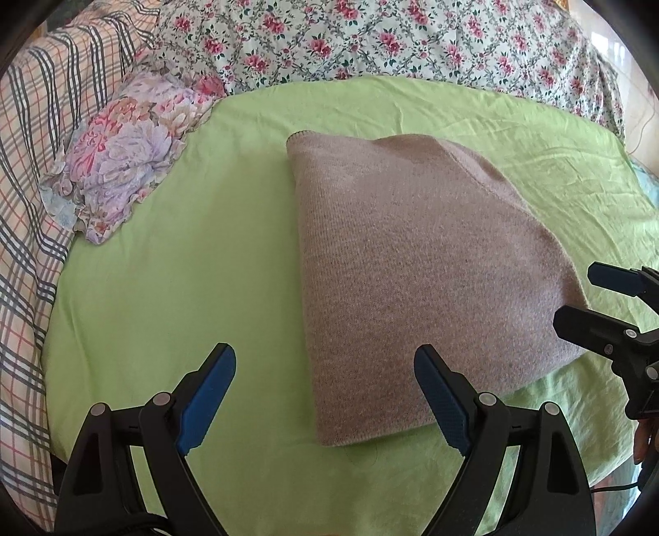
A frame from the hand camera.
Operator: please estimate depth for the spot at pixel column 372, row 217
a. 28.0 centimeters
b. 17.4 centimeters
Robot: b.
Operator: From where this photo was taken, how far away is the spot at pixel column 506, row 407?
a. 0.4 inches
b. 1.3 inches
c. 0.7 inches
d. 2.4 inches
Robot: d.
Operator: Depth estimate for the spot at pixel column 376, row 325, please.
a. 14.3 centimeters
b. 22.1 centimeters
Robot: a.
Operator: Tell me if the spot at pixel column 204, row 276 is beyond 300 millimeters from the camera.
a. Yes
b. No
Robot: b.
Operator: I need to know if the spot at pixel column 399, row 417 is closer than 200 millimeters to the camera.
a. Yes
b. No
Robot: a.
